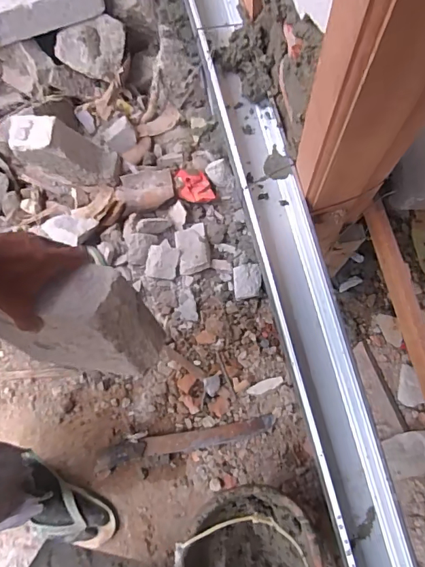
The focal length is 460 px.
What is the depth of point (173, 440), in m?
0.98
